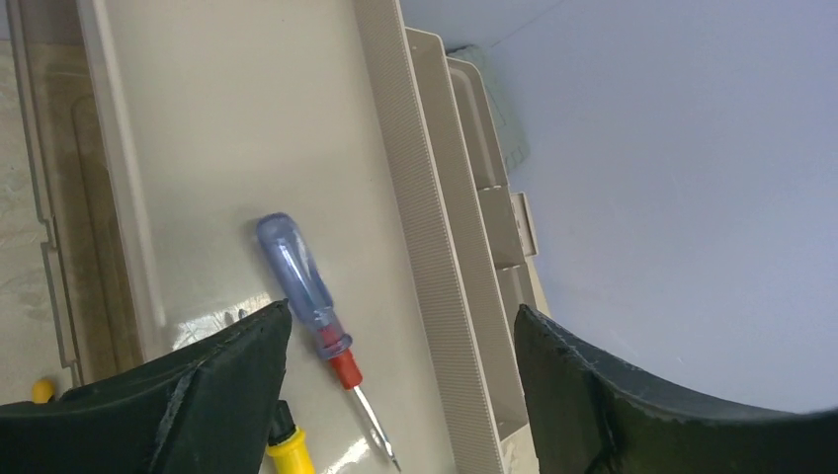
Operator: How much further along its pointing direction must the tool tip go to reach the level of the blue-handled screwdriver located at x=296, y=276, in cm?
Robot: 5.1 cm.
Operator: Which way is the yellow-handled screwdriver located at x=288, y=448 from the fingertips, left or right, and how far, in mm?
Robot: 57 mm left.
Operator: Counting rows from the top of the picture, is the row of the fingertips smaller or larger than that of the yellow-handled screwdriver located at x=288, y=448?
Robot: Smaller.
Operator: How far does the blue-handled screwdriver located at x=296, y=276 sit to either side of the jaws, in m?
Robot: 0.058 m left.
